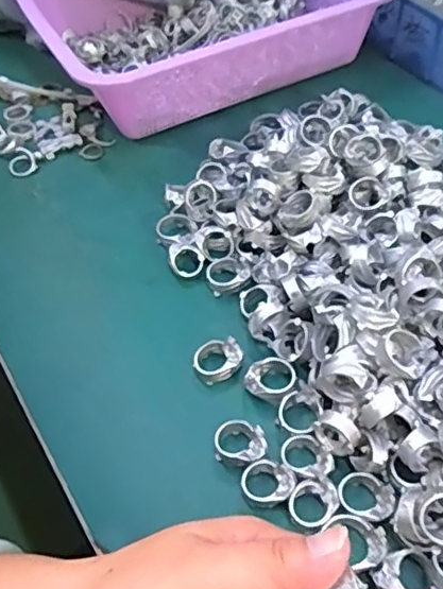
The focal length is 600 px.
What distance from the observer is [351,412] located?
12.85 inches

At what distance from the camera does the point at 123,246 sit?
44.3 cm

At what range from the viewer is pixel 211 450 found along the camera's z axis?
0.341 m

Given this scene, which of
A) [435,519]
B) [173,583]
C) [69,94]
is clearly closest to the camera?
[173,583]

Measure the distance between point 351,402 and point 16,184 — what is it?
32.4 cm

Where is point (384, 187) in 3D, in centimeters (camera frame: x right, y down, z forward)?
(11.2, -7.4, 40.5)

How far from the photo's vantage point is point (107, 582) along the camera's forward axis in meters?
0.217

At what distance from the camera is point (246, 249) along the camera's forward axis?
1.371 feet

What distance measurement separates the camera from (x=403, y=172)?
0.415 m

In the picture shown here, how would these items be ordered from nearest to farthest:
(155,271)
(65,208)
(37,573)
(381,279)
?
1. (37,573)
2. (381,279)
3. (155,271)
4. (65,208)

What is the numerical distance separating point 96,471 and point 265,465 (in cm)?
9.6

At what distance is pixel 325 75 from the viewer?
552 millimetres

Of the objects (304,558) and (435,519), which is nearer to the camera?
(304,558)

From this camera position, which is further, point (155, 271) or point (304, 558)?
point (155, 271)

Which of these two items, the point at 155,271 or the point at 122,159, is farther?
the point at 122,159

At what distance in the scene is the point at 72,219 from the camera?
0.464 metres

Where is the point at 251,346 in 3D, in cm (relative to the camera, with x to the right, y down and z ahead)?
(1.9, 3.3, 38.4)

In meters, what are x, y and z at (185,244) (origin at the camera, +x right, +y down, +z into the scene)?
(-0.025, -0.035, 0.420)

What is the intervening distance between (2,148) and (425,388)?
1.288 ft

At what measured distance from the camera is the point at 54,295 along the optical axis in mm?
424

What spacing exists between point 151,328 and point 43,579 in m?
0.186

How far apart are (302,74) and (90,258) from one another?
0.266 metres

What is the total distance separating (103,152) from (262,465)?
0.305 m
